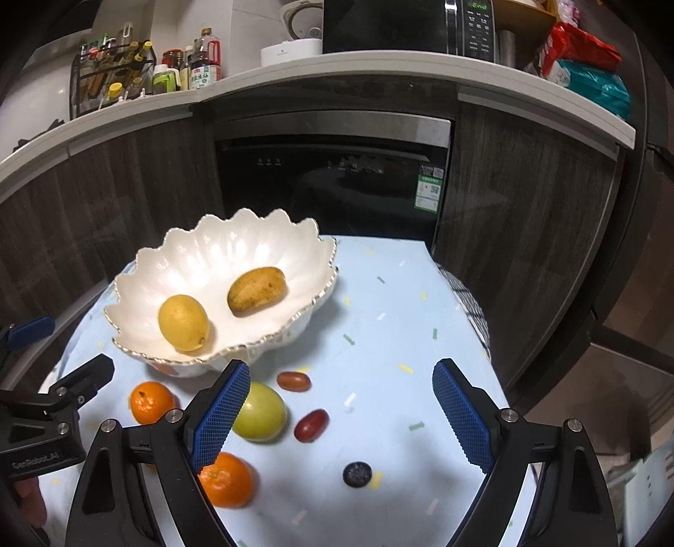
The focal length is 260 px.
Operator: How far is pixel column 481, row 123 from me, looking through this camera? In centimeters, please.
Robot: About 31.2cm.
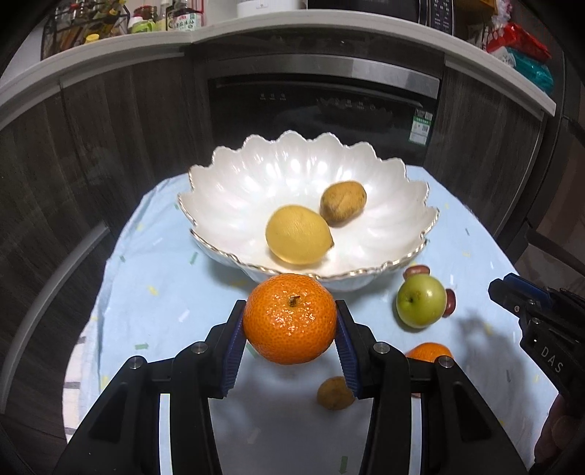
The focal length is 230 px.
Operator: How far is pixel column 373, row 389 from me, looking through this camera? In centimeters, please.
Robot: About 6.1cm.
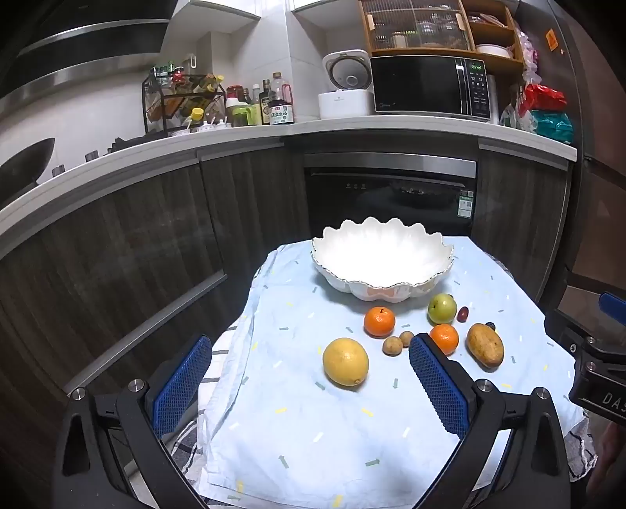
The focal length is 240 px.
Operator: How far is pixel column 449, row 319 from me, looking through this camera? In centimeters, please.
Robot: About 32.0cm.
